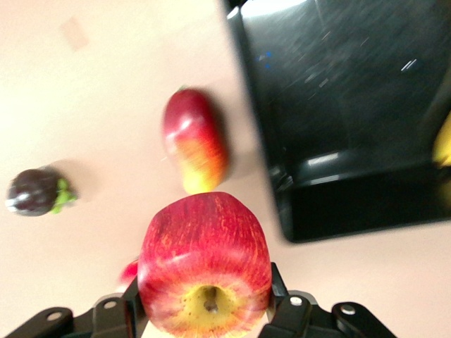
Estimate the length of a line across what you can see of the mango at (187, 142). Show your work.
Physical size ≈ 6.1 cm
Endpoints: (166, 150), (220, 131)
Size in pixels = √((220 - 166)² + (150 - 131)²) = 57 px
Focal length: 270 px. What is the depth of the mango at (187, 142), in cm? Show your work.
Depth = focal length × physical size / size in pixels = 270 × 6.1 / 57 = 28.9 cm
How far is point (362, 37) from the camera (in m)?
0.269
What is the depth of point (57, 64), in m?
0.319
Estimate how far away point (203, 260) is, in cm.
11.2
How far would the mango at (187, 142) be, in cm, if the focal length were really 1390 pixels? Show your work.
Depth = focal length × physical size / size in pixels = 1390 × 6.1 / 57 = 148.8 cm
